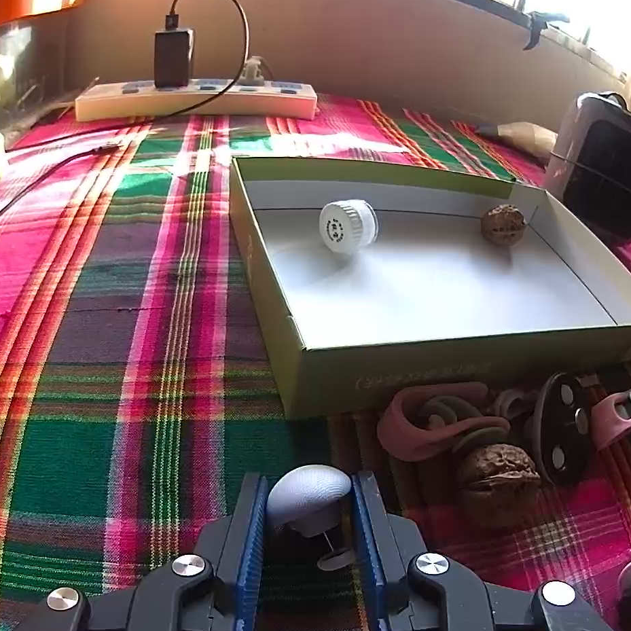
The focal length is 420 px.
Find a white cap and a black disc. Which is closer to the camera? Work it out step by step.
White cap: at (349, 226), depth ~ 19.5 cm
Black disc: at (565, 437), depth ~ 14.1 cm
Depths: 14.1 < 19.5
Answer: black disc
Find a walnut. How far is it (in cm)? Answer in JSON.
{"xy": [504, 224], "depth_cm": 23.5}
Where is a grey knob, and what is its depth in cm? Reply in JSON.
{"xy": [308, 494], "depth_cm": 10.7}
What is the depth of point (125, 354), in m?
0.154
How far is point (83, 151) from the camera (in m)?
0.271
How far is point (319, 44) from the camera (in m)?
0.448
